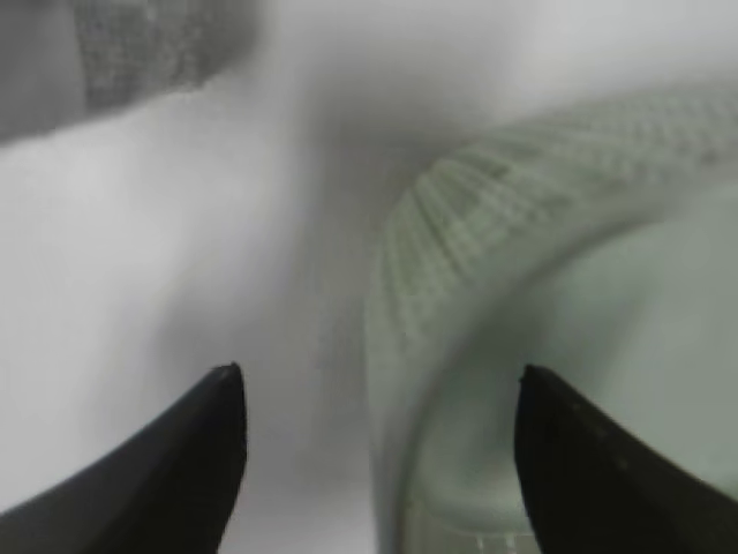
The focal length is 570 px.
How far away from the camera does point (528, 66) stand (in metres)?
0.147

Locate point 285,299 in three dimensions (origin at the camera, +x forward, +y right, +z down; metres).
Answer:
(0.159, -0.024, 0.012)

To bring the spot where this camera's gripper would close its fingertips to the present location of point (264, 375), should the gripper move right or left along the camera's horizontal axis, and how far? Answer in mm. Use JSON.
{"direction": "left", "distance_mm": 33}

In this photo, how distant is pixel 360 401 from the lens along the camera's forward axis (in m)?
0.174

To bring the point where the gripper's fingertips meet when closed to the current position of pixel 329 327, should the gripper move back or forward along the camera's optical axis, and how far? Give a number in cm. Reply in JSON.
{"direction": "forward", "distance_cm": 4.4}

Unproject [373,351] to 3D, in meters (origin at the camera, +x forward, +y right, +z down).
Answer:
(0.168, 0.001, 0.028)

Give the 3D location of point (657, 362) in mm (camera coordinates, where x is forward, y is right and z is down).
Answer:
(173, 87, 32)

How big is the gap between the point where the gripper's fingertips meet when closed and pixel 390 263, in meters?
0.049

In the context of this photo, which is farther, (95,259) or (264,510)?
(264,510)

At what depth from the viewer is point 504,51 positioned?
0.477ft

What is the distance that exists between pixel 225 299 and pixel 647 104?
0.411 ft

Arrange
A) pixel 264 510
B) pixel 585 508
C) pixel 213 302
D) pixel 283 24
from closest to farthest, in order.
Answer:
pixel 585 508, pixel 283 24, pixel 213 302, pixel 264 510

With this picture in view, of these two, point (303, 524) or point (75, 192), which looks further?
point (303, 524)

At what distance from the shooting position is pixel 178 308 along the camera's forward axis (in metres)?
0.157

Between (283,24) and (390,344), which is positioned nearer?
(283,24)

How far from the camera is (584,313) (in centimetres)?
16.2

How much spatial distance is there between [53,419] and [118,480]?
4.20 inches

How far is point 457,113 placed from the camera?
149 millimetres

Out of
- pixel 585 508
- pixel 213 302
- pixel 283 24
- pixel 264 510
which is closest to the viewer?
pixel 585 508

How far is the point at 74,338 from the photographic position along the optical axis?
0.513ft

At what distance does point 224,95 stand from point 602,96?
0.319ft

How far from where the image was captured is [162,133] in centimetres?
14.1

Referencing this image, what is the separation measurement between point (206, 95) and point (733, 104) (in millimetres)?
139

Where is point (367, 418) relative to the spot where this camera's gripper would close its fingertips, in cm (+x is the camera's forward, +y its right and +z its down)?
(5.6, -0.3, 1.8)

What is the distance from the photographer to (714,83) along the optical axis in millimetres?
152

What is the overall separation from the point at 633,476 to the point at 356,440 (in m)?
0.112

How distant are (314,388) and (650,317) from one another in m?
0.101
